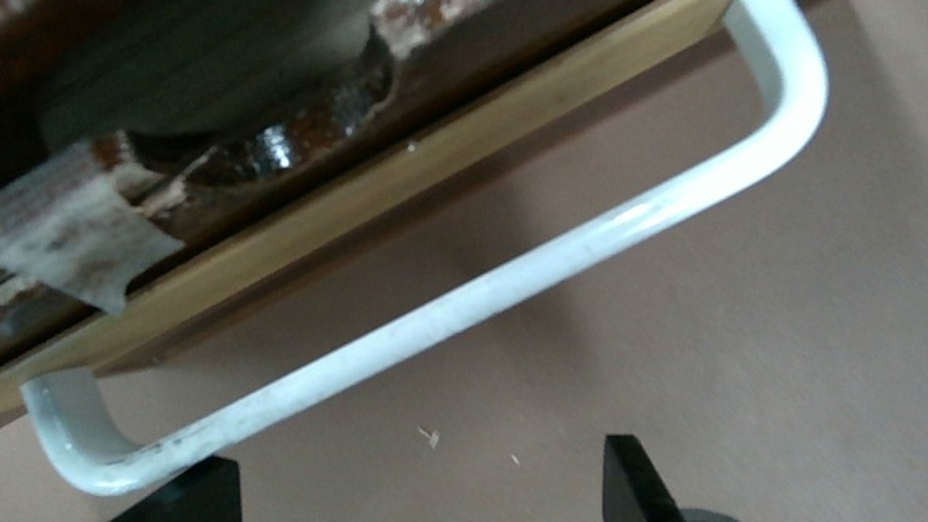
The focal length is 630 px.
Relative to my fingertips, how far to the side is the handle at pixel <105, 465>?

Left by 0.064 meters

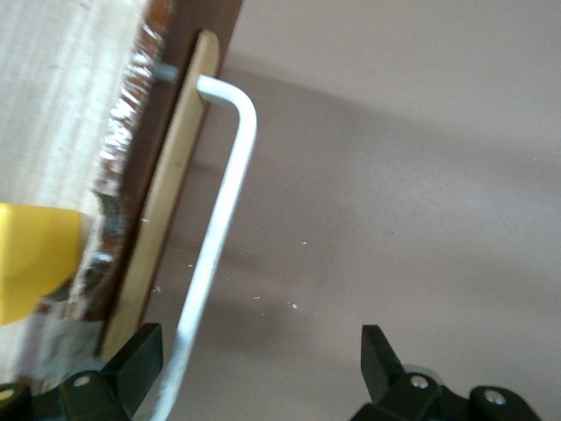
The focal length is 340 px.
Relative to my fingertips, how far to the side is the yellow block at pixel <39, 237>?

Left by 0.108 meters

